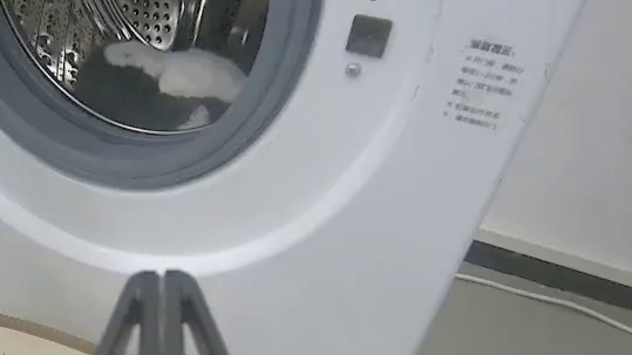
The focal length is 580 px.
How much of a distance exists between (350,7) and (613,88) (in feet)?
2.029

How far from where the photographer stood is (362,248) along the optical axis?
0.426m

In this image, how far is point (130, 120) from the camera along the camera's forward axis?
56.9 cm

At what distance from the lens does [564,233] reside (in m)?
0.984

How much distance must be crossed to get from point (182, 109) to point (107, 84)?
9.0 cm

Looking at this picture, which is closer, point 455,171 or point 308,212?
point 455,171

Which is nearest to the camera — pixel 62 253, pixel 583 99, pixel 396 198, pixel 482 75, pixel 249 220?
pixel 482 75

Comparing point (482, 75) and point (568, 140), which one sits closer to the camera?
point (482, 75)

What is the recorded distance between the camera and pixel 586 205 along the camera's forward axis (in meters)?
0.957

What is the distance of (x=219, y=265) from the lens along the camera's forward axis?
472 millimetres

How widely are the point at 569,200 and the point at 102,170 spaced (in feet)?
2.373

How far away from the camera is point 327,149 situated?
0.419 meters

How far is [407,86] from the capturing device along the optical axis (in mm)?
384

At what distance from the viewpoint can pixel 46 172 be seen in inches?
19.44

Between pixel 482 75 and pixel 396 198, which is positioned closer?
pixel 482 75

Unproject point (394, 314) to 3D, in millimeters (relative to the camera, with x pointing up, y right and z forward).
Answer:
(-101, 56, 447)

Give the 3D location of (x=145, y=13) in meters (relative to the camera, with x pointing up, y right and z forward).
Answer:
(0.233, -0.236, 0.809)

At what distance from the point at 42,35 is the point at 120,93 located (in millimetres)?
99

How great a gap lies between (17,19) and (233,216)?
29.9 cm

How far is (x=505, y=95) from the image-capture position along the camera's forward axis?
1.178ft

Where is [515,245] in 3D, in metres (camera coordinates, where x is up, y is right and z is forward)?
(-0.110, 0.299, 1.006)

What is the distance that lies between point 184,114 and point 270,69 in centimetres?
19.6

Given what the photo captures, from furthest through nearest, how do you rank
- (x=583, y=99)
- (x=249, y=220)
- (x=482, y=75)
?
(x=583, y=99) → (x=249, y=220) → (x=482, y=75)
